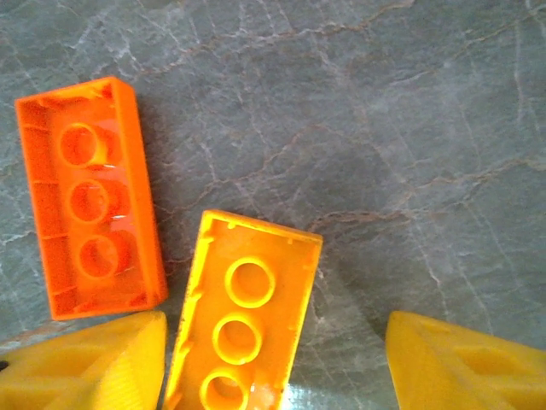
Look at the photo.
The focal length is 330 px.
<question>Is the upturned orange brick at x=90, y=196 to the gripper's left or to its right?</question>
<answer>From what I can see, left.</answer>
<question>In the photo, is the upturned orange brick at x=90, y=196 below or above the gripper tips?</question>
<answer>The upturned orange brick at x=90, y=196 appears above the gripper tips in the photo.</answer>
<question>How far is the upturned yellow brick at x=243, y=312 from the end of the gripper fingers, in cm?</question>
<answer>1.2 centimetres, roughly.</answer>
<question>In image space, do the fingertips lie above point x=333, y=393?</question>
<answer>Yes.</answer>
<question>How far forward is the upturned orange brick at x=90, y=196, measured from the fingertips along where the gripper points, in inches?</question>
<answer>The upturned orange brick at x=90, y=196 is 0.7 inches ahead.</answer>
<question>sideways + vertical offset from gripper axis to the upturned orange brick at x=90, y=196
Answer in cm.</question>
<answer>Move 5.4 centimetres to the left and 3.2 centimetres up.</answer>
